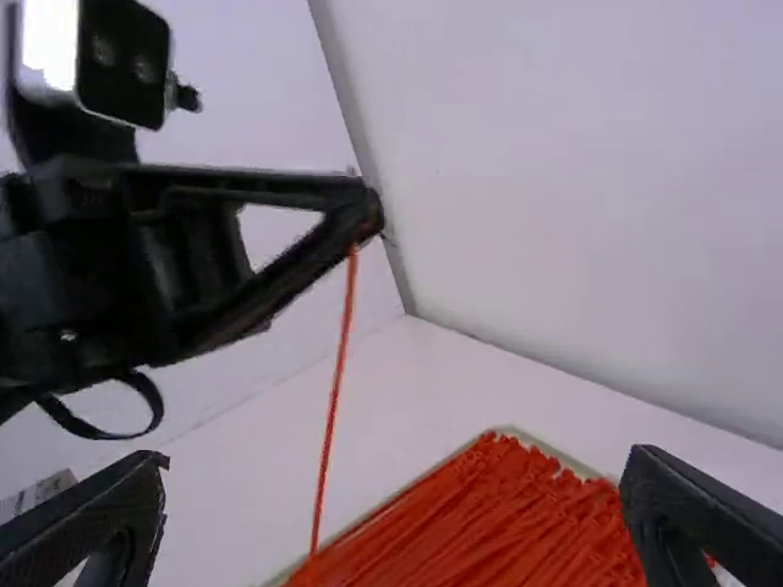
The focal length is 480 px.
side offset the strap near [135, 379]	left 3.5 inches
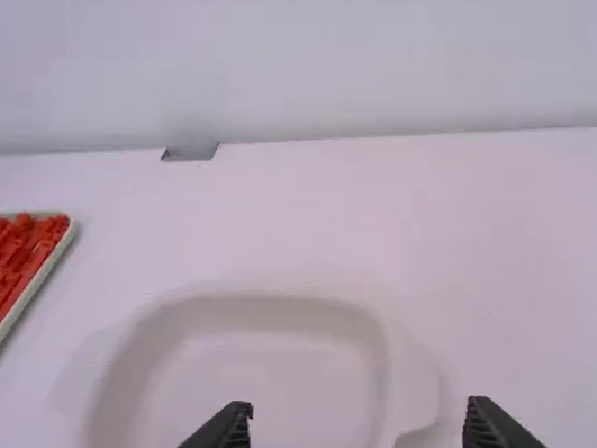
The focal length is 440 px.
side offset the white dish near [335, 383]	left 0.7 inches
